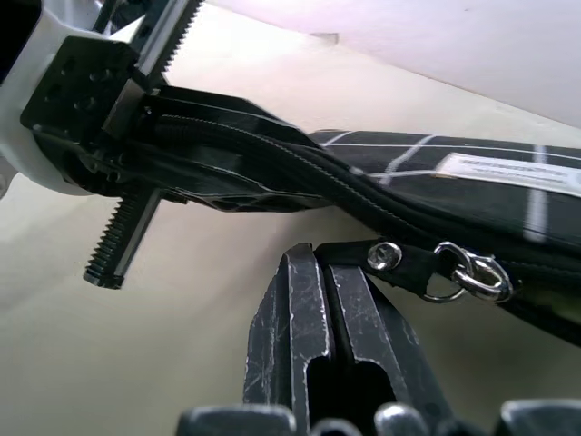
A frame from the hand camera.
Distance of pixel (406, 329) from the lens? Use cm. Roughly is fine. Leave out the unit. 6
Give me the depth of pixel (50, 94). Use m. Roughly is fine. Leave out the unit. 0.10
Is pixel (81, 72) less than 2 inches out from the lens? No
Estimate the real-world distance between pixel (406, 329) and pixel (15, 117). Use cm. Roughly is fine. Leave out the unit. 12
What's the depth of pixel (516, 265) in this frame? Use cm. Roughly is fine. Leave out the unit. 7
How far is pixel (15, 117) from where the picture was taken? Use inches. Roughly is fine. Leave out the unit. 4
